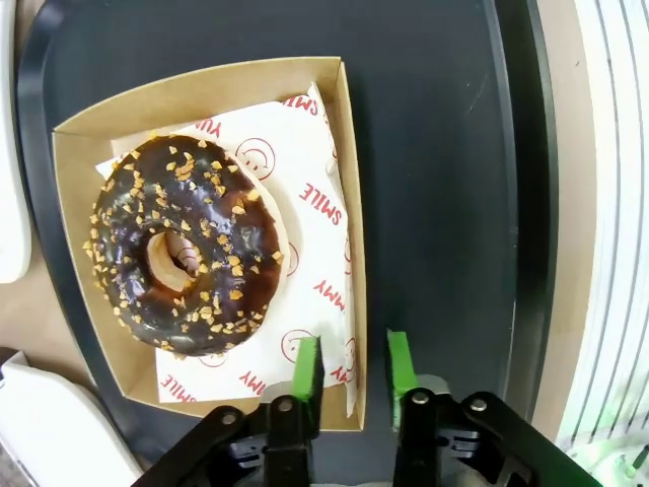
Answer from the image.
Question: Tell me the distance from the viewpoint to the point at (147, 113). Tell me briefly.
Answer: It's about 13.5cm away.

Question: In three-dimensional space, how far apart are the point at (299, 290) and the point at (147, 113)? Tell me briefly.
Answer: Close to 10.3cm.

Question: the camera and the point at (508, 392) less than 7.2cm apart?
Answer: No.

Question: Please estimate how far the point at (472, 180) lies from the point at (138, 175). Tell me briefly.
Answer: I'd say 13.0cm.

